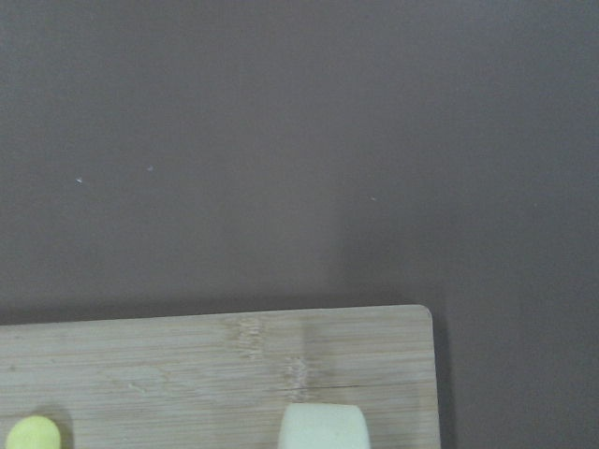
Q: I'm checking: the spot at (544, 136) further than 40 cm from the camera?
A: no
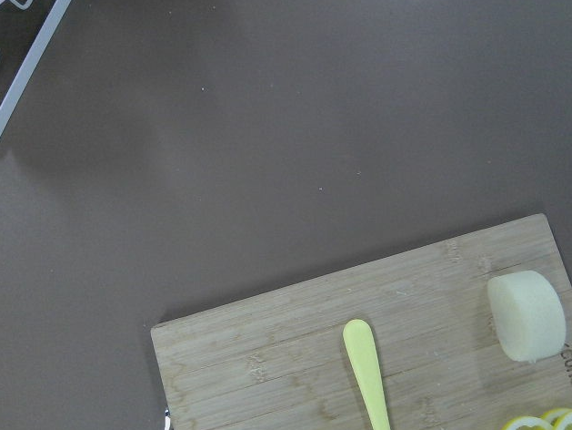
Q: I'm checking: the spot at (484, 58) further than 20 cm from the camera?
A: yes
